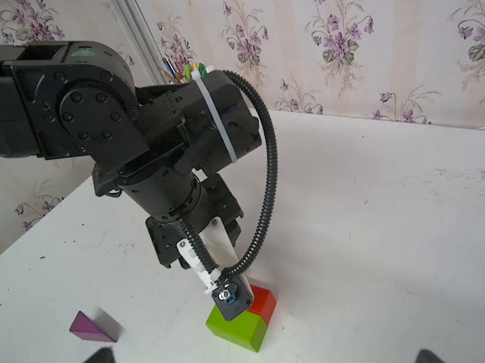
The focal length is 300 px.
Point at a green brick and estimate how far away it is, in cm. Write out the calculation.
Location: (243, 330)
Endpoints: (210, 314), (264, 336)
Span in pixels = sqrt((264 - 210)^2 + (336 - 314)^2) = 58 px
True span ≈ 6.6 cm
Depth = focal length * true span / span in pixels = 300 * 6.6 / 58 = 34.1 cm
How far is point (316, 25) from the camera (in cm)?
54.6
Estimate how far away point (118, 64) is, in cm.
20.9
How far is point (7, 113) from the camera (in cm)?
17.4
